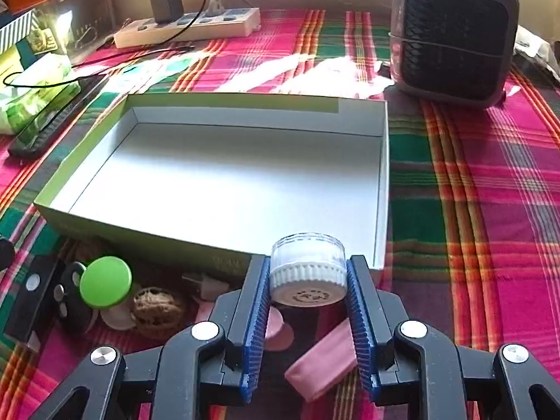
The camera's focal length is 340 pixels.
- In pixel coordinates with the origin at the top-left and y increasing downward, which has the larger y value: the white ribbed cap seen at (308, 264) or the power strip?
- The white ribbed cap.
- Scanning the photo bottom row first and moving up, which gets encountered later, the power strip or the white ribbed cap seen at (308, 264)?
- The power strip.
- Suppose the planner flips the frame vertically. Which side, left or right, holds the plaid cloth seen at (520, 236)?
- Right.
